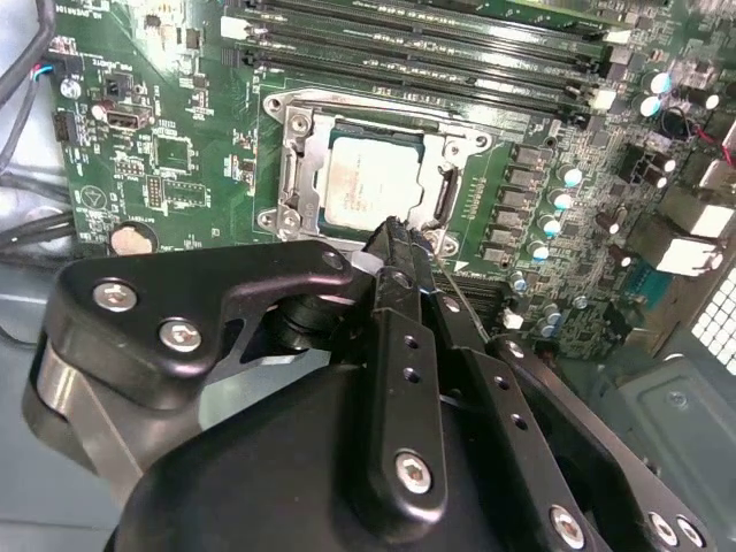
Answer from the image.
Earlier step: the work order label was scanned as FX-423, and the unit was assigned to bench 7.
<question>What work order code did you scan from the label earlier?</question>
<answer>The work order code I scanned was FX-423.</answer>
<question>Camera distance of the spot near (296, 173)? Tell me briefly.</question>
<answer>Roughly 209 mm.</answer>
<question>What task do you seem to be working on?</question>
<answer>I seem to be working on the processor socket of a computer motherboard.</answer>
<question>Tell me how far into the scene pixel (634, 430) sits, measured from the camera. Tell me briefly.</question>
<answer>It's 208 mm away.</answer>
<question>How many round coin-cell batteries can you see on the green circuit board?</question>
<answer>I can see one round coin-cell battery on the board.</answer>
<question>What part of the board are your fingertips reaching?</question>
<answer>My fingertips are at the lower edge of the metal frame around the processor, but I can't tell whether they are gripping anything.</answer>
